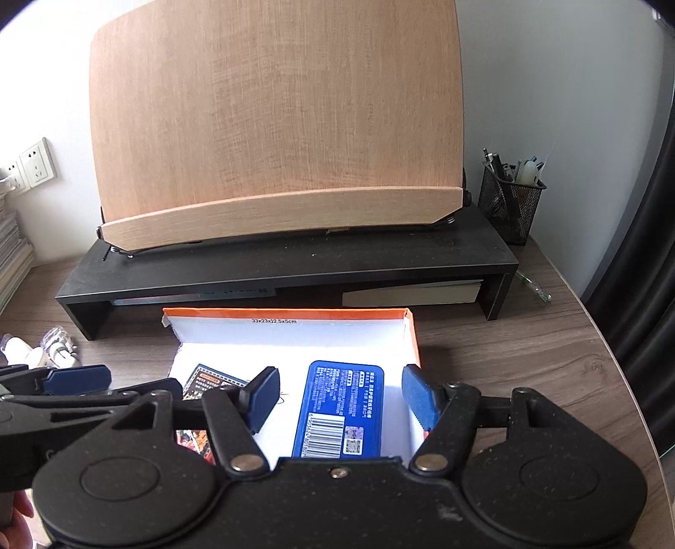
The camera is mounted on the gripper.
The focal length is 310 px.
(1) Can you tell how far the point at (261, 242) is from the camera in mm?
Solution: approximately 288 mm
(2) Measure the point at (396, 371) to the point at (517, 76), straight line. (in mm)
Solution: approximately 424 mm
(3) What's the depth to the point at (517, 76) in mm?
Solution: approximately 305 mm
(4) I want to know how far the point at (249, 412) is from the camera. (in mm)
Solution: approximately 96 mm
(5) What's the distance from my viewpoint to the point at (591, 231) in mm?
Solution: approximately 487 mm
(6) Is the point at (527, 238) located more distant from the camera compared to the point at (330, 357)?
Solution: yes
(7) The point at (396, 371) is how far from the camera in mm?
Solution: approximately 264 mm
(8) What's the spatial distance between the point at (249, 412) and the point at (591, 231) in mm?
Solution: approximately 700 mm
